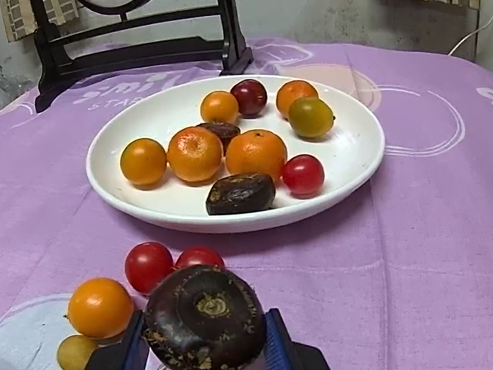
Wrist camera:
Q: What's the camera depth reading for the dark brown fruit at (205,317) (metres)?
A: 0.108
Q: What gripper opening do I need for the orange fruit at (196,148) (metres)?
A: 0.043
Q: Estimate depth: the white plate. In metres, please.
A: 0.265
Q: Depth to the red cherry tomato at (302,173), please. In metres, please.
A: 0.221
